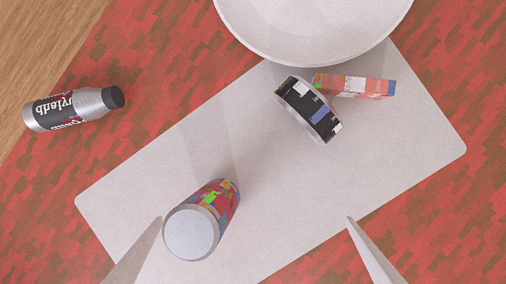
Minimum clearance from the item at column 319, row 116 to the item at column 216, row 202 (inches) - 4.5 in
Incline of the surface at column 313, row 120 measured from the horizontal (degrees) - 15 degrees
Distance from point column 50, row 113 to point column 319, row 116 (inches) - 13.0 in
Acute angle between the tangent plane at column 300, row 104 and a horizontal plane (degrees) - 14 degrees
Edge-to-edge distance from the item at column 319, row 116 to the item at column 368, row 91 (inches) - 0.2 in
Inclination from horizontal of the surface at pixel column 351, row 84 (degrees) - 0 degrees
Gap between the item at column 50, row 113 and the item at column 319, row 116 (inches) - 7.9 in
